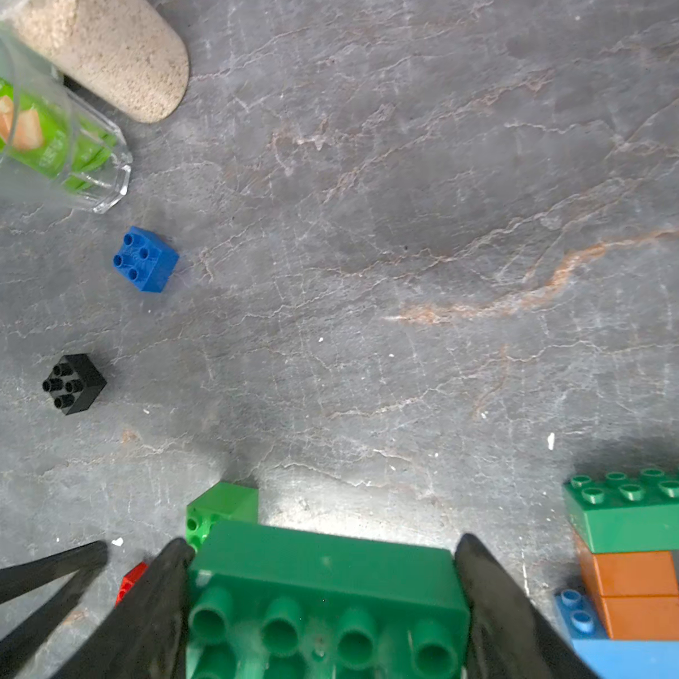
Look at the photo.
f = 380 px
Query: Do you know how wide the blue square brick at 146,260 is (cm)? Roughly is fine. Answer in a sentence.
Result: The blue square brick at 146,260 is roughly 4 cm across.
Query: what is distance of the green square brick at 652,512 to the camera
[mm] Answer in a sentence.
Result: The green square brick at 652,512 has a depth from the camera of 174 mm.
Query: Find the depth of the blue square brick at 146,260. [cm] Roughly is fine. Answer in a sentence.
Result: The distance between the lens and the blue square brick at 146,260 is 26 cm.
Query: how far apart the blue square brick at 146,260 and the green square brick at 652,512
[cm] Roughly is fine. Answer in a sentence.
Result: The distance from the blue square brick at 146,260 to the green square brick at 652,512 is 31 cm.
